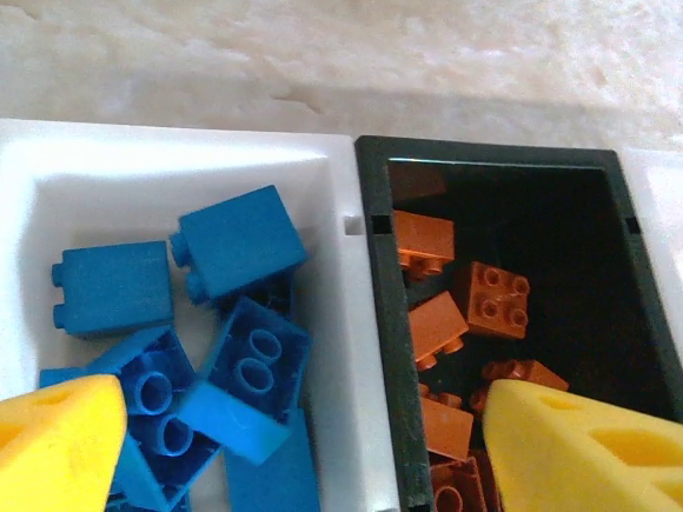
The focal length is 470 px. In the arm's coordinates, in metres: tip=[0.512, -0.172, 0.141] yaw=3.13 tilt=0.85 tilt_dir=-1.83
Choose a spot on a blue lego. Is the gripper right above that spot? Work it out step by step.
Blue lego: at (115, 285)
Where the gripper would land: (252, 404)
Offset right in the image ≈ -0.049 m
Offset up in the image ≈ 0.041 m
Image right, in the arm's axes = (cos(yaw), sin(yaw)) = (cos(3.13), sin(3.13)) = (-1.000, 0.012)
Image up, in the arm's axes = (-sin(yaw), cos(yaw)) = (-0.012, -1.000)
Move = offset right × image right + offset up × image up = -0.049 × (-1.000, 0.012) + 0.041 × (-0.012, -1.000) = (0.049, -0.042) m
Goal = tip + move = (0.512, -0.172) + (0.049, -0.042) = (0.561, -0.214) m
Length of the move = √(0.049² + (-0.042)²) = 0.065 m
Lined up (within 0.02 m)? 0.065 ≥ 0.02, so no
